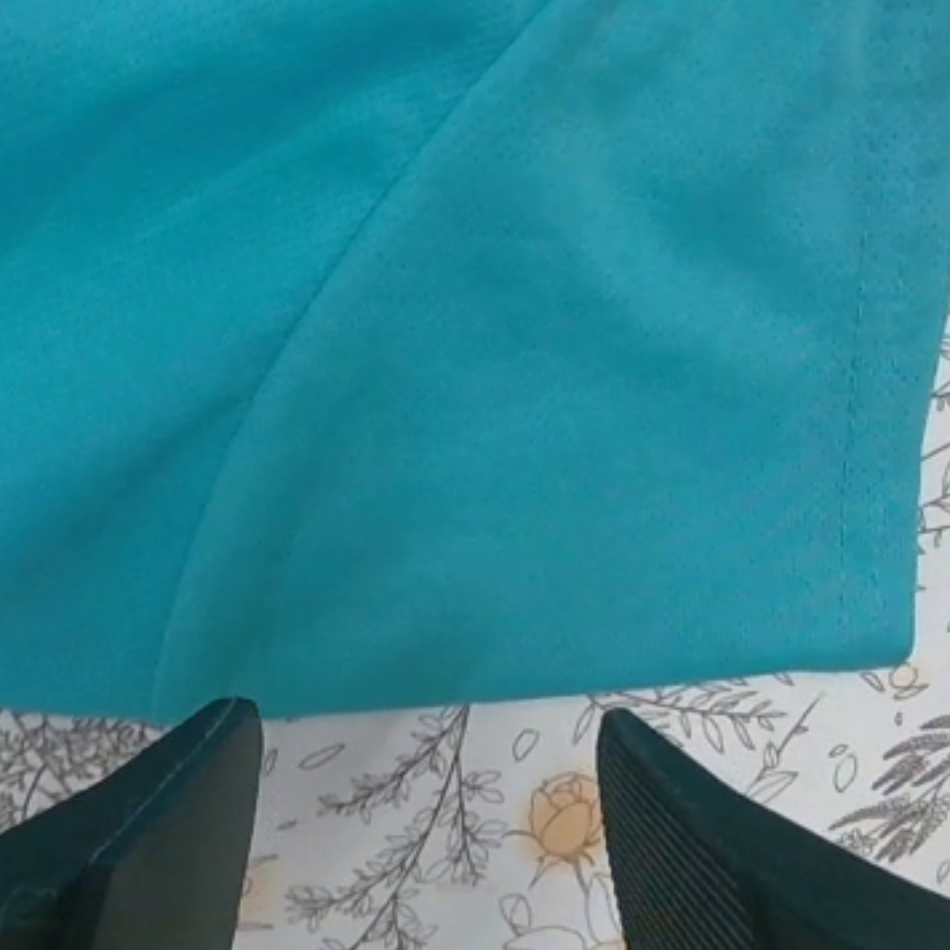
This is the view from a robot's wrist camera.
Input: What forward distance along the approach axis separates the fingertips from the cloth at x=68, y=308? [metres] Round it. Just the number.
Output: 0.05
Input: How far must I translate sideways so my jaws align with the cloth at x=68, y=308? [metres] Round it.
Output: 0.05 to the left
